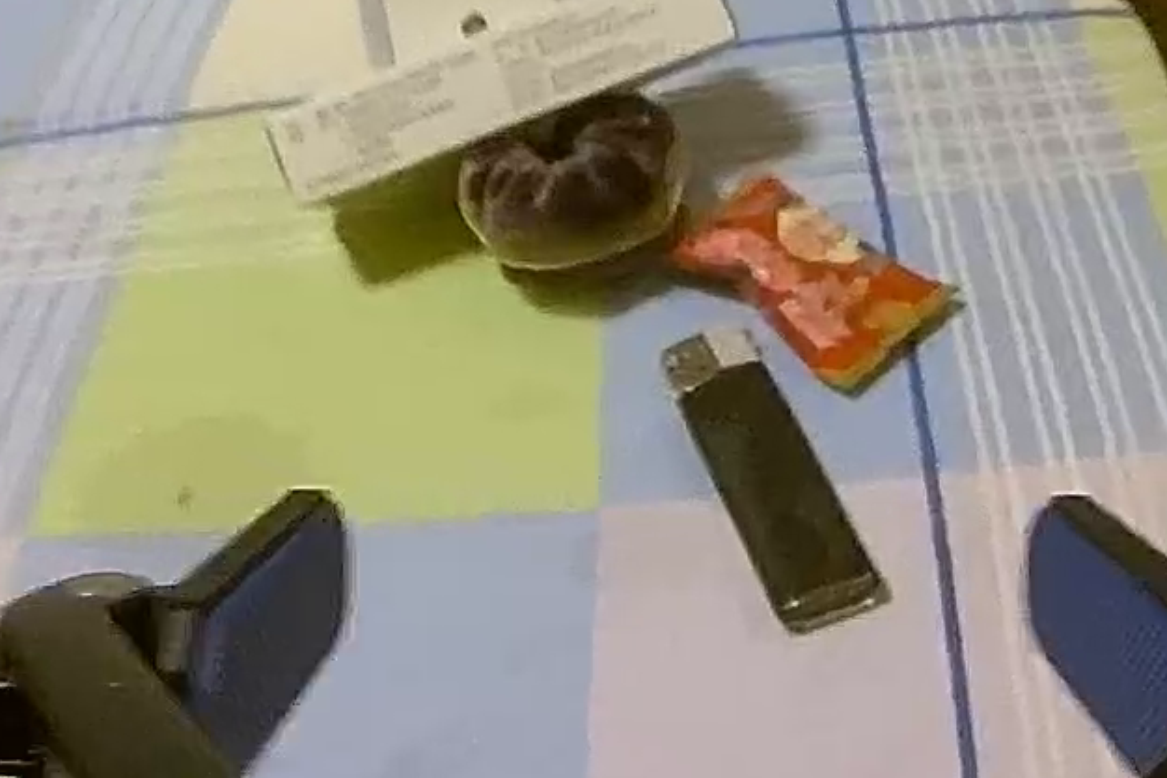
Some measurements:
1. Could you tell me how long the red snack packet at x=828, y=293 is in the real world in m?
Somewhere around 0.061 meters.
